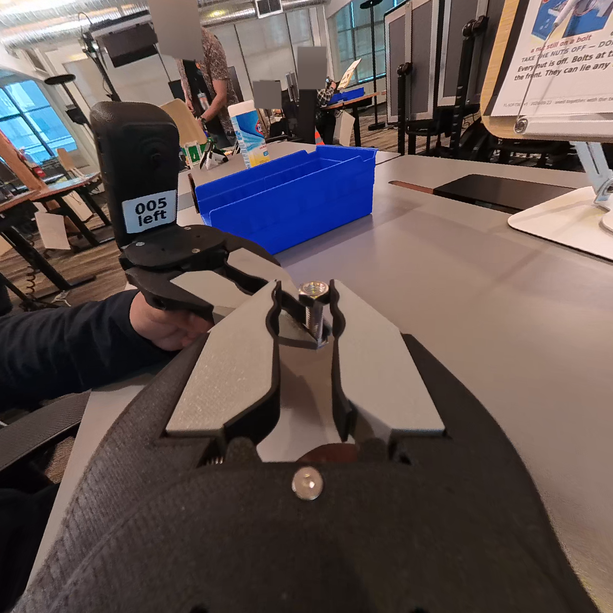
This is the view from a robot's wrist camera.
The distance from the camera to the spot at (264, 258) is 20 centimetres.
The spot at (210, 383) has a depth from the camera of 7 centimetres.
Relative to the camera, the spot at (342, 94) sits at a depth of 396 centimetres.
